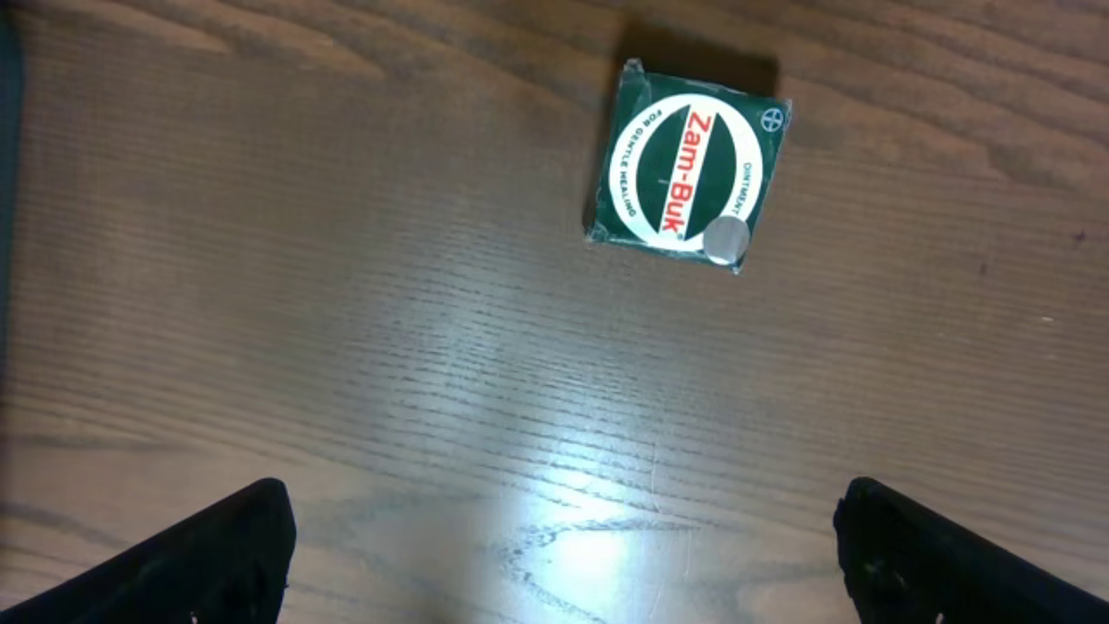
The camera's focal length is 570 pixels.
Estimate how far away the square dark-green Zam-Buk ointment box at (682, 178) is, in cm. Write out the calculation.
Actual size ≈ 6.1 cm
Opposite edges: (662, 254), (709, 83)
Size in pixels = √((709 - 662)² + (254 - 83)²) = 177 px
Distance from the camera = focal length × actual size / size in pixels = 570 × 6.1 / 177 = 19.6 cm
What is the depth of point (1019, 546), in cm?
27.3
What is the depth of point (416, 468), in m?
0.269
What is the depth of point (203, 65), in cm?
21.9
